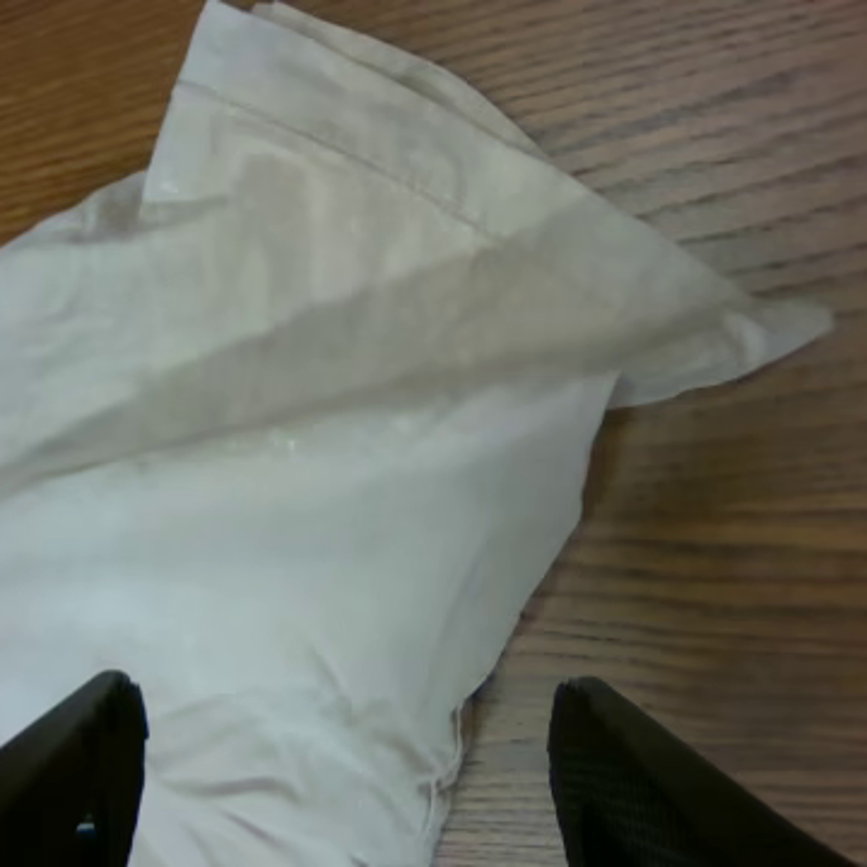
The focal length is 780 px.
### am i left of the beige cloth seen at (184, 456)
No

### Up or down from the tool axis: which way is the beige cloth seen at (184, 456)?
down

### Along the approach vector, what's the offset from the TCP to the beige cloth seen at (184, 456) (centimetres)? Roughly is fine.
18

